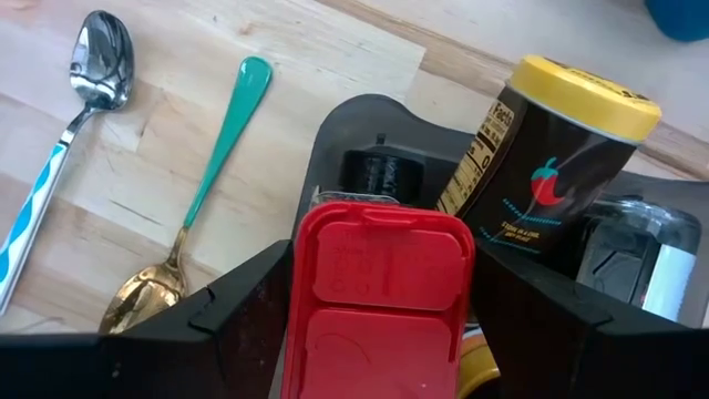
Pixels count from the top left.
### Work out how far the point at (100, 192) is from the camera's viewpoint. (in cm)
23.0 centimeters

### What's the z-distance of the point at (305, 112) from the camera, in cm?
22.4 centimeters

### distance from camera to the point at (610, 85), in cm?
11.3 centimeters

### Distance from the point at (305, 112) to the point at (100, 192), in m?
0.141 meters

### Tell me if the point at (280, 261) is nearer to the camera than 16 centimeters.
yes

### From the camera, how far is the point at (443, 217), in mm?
89 millimeters

